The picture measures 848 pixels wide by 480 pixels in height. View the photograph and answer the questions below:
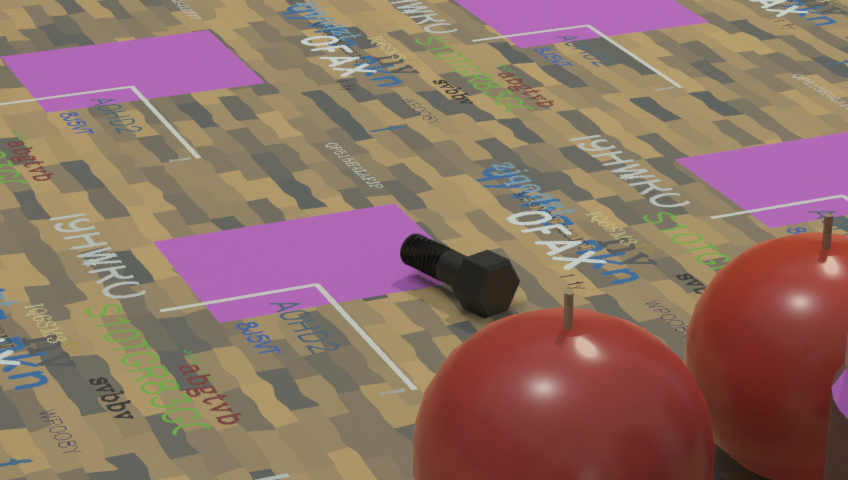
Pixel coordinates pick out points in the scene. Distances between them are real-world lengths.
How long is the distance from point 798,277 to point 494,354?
0.339 feet

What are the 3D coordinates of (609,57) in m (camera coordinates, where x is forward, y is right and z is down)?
(1.089, 0.080, -0.078)

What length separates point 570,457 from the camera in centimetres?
64.5

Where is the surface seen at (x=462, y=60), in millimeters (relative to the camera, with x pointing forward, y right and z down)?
(1083, 16, -77)

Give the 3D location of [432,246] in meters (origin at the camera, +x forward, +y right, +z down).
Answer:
(0.866, 0.003, 0.002)

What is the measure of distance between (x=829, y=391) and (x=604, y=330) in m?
0.08

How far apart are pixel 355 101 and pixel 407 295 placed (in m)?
0.19

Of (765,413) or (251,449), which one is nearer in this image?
(765,413)

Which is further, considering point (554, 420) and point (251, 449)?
point (251, 449)

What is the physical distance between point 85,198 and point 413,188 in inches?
4.82

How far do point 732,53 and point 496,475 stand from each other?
481 millimetres

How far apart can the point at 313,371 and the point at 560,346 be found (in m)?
0.17

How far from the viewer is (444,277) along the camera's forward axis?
85.9 centimetres

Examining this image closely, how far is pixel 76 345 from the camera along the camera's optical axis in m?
0.83

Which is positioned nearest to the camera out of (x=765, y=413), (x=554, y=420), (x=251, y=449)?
(x=554, y=420)

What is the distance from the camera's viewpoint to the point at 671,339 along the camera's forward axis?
0.84 metres

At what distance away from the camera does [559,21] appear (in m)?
1.13

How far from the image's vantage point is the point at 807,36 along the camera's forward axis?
3.664 ft

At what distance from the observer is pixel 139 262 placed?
888 millimetres

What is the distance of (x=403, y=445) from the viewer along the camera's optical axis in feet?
2.52

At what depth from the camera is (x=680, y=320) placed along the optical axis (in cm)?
84.9

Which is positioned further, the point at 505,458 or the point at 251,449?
the point at 251,449

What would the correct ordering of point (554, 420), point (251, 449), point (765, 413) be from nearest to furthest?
point (554, 420) < point (765, 413) < point (251, 449)
